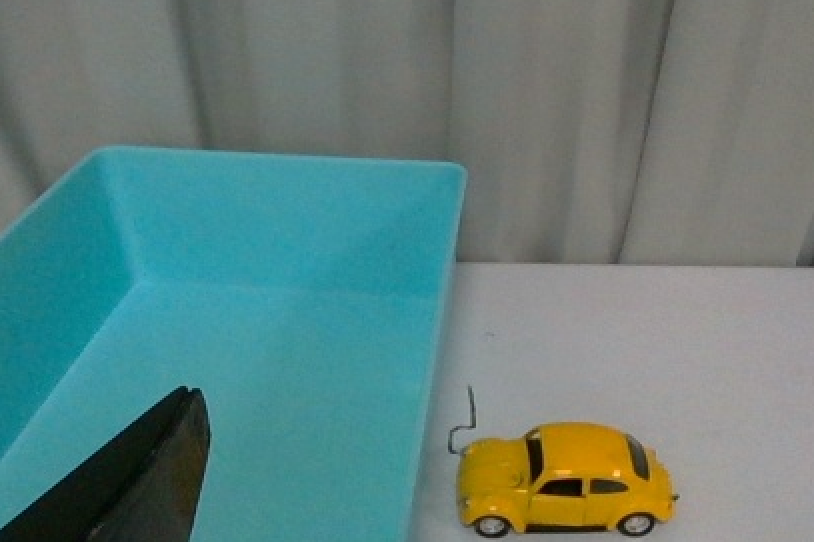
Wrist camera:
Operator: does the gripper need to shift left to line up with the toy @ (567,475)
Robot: no
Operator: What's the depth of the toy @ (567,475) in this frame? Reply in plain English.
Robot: Seen from the camera, the toy @ (567,475) lies at a depth of 14.6 in.
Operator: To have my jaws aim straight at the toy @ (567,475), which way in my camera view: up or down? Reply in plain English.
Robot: For the fingers to point right at the toy @ (567,475), the wrist-cam view says move down.
